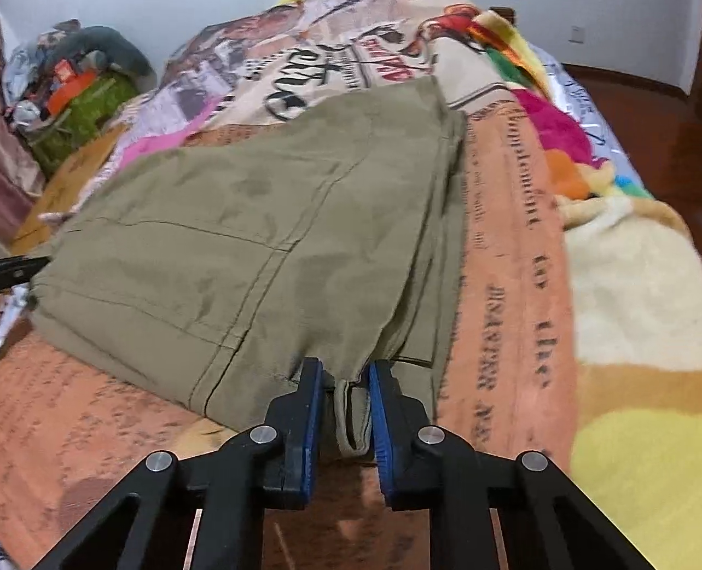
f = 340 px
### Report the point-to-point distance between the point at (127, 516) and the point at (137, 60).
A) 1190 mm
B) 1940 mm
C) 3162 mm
B)

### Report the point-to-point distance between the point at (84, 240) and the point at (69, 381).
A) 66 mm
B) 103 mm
B)

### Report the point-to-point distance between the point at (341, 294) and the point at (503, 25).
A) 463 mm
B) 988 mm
A)

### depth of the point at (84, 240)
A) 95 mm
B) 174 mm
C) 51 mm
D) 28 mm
B)

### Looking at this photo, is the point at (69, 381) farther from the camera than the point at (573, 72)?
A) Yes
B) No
B)

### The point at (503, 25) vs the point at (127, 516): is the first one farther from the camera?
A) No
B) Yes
B)

